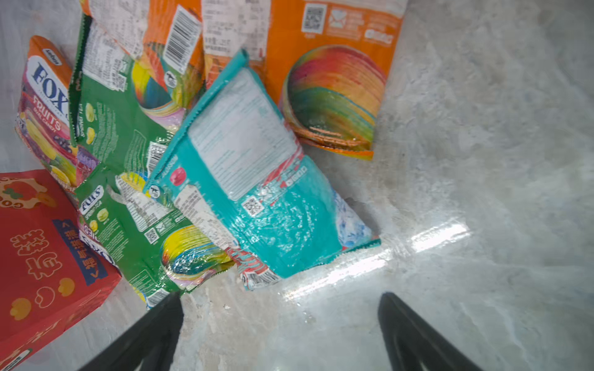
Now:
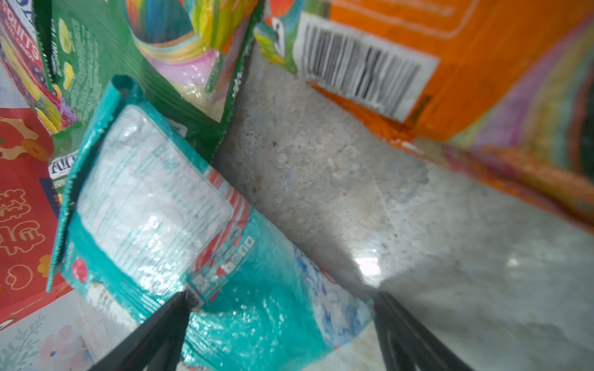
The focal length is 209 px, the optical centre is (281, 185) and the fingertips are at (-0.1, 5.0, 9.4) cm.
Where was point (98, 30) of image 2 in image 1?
[116, 106]
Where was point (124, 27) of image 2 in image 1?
[134, 103]
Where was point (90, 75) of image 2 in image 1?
[108, 131]
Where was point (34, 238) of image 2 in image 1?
[54, 265]
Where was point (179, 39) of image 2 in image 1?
[165, 104]
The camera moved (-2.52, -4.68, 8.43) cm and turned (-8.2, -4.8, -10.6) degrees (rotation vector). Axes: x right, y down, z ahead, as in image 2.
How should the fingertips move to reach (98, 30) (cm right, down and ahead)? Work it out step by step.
Same point in image 1: (116, 106)
Lens distortion: small
With the camera's turn undone = (116, 106) rotated by (8.2, 4.8, 10.6) degrees = (152, 47)
Shift in x = 152 - 98 = 54 px
Pixels from centre = 152 - 281 = -129 px
Depth = (focal length * move right - pixels from centre * move ahead) / shift = (209 * (-2.52) - (-129) * 8.43) / 54 = (-526.68 - (-1087.47)) / 54 = 560.79 / 54 = 10.4 cm
Right of the camera ≈ -9.1 cm
Down from the camera ≈ -7.3 cm
Offset = (right, down, depth) - fingertips = (-9.1, -7.3, 10.4) - (-0.1, 5.0, 9.4) = (-9.0, -12.3, 1.0) cm
If I closed now, would that point be between the fingertips? no
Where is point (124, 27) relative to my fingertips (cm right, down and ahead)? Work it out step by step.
Same point in image 1: (134, 103)
Lens distortion: small
With the camera's turn undone = (134, 103) rotated by (8.2, 4.8, 10.6) degrees = (169, 46)
Shift in x = 169 - 124 = 45 px
Pixels from centre = 169 - 281 = -112 px
Depth = (focal length * move right - pixels from centre * move ahead) / shift = (209 * (-2.52) - (-112) * 8.43) / 45 = (-526.68 - (-944.16)) / 45 = 417.48 / 45 = 9.3 cm
Right of the camera ≈ -7.0 cm
Down from the camera ≈ -6.6 cm
Offset = (right, down, depth) - fingertips = (-7.0, -6.6, 9.3) - (-0.1, 5.0, 9.4) = (-6.9, -11.6, -0.1) cm
If I closed now, would that point be between the fingertips? no
